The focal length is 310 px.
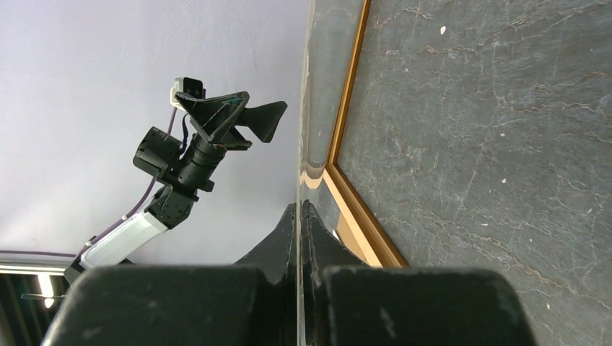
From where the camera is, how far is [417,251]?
24.2 centimetres

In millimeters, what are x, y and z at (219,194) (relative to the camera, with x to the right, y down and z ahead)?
(-247, 61, 913)

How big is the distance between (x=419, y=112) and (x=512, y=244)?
0.14m

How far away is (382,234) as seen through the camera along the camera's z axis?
0.969 feet

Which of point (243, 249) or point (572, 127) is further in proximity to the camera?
point (243, 249)

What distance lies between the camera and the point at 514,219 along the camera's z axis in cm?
15.9

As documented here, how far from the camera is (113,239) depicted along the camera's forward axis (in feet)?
1.81

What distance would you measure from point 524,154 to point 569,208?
0.115ft

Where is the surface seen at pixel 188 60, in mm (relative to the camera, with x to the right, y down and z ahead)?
(-275, -268, 735)

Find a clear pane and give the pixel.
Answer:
[303, 108]

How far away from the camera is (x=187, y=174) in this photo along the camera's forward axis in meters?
0.52

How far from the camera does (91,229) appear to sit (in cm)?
93.2

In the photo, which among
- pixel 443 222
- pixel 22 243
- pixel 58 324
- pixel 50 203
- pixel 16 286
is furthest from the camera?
pixel 16 286

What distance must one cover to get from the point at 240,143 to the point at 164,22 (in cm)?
41.1

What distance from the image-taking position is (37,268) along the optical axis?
0.96m

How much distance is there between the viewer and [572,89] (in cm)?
13.7

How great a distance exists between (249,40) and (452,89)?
0.61 metres

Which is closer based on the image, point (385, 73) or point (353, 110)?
point (385, 73)
